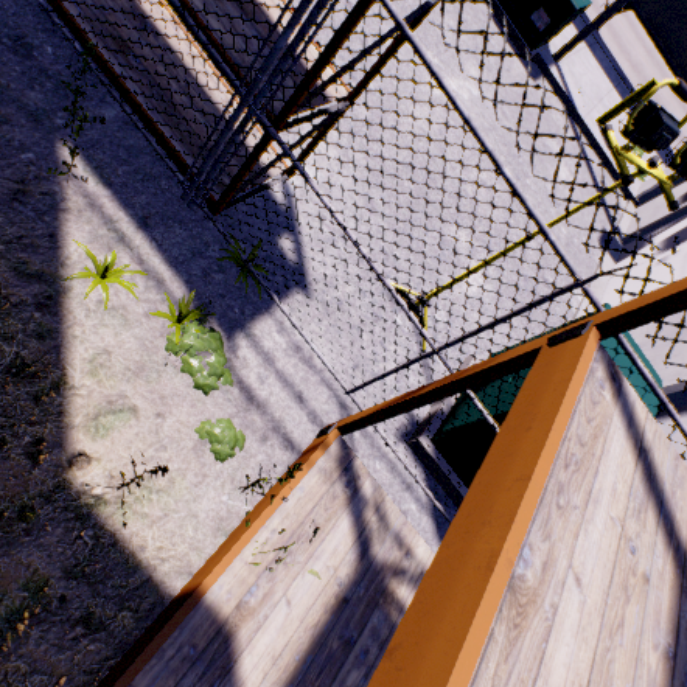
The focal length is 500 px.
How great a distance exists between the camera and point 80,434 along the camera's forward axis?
2.90 metres

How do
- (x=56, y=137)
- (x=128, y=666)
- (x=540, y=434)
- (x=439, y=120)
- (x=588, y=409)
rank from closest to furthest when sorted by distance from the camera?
(x=540, y=434), (x=588, y=409), (x=128, y=666), (x=56, y=137), (x=439, y=120)

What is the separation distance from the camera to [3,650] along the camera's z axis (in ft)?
7.63

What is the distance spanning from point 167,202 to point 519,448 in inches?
129

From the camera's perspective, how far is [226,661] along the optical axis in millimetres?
2735

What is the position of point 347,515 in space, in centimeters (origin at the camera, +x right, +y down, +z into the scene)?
(2, 126, 360)

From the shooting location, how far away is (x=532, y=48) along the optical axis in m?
10.4

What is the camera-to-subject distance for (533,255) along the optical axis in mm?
7512

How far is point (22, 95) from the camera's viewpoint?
349cm

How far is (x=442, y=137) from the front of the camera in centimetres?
711

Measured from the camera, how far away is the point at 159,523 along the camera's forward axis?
9.82ft

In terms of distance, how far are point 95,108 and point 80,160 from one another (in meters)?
0.55

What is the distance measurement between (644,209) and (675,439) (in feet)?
26.4

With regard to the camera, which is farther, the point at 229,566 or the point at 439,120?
the point at 439,120

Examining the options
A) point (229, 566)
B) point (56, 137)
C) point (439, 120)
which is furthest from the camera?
point (439, 120)

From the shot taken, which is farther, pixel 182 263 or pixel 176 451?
pixel 182 263

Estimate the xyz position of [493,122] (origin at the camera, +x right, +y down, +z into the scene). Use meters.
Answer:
(2.41, -3.58, 8.39)

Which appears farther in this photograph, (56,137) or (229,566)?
(56,137)

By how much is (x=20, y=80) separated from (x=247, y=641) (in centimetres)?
411

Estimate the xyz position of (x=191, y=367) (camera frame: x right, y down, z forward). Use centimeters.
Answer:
(-106, 17, 339)

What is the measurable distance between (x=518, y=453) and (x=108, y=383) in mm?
2510

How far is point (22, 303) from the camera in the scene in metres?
2.98

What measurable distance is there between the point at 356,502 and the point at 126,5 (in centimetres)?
458
